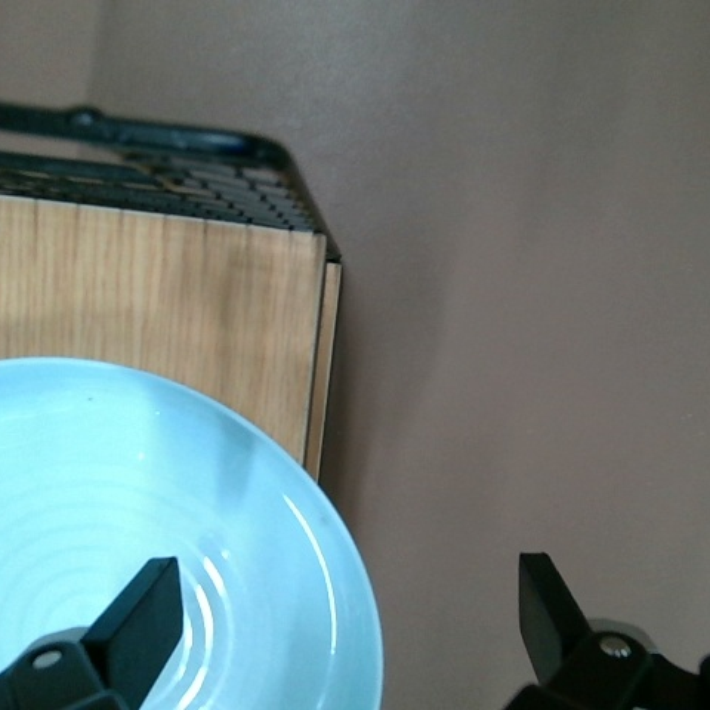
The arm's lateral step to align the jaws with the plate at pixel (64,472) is 8.6 cm left.
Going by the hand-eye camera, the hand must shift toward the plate up.
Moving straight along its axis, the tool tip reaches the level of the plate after 1.1 cm.
